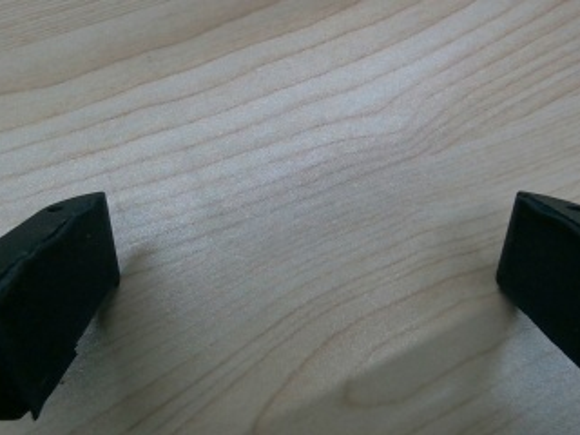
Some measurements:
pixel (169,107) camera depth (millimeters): 119
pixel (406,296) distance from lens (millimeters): 101
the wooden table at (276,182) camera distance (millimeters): 111
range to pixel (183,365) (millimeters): 94
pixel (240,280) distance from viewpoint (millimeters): 101
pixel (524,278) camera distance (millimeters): 82
